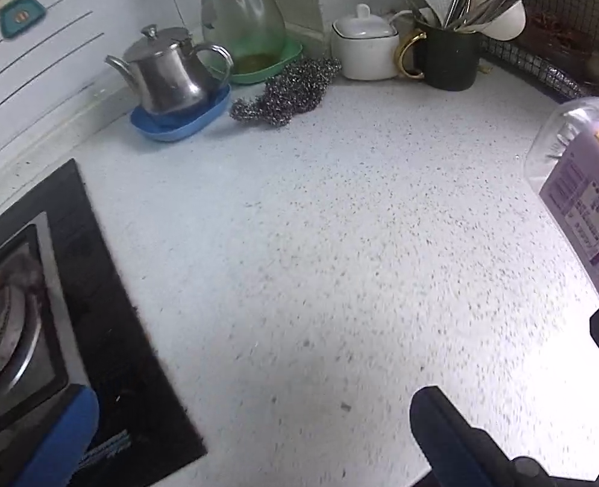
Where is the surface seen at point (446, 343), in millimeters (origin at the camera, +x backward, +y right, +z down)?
(-238, 105, 67)

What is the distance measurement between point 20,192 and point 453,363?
0.54 m

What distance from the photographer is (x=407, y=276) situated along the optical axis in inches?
10.73

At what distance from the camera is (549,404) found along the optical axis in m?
0.20

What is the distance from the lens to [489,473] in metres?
0.07

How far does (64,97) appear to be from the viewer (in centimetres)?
40.6

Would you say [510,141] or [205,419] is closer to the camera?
[205,419]

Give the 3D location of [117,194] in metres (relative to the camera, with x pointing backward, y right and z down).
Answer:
(-0.367, -0.197, -0.057)

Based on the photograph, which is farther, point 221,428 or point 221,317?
point 221,317

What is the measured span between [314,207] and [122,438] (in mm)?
242

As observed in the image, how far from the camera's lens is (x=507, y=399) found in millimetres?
208

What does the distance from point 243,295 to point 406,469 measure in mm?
174

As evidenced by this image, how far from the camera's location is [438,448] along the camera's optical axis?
8.7 cm

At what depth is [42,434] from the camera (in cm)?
6.8

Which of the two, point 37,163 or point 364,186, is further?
point 37,163

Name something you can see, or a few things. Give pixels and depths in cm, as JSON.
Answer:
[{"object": "stove", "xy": [5, 333], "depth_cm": 24.4}]

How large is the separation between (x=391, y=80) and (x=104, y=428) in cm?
48.0

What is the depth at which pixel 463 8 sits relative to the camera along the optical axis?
1.188 ft
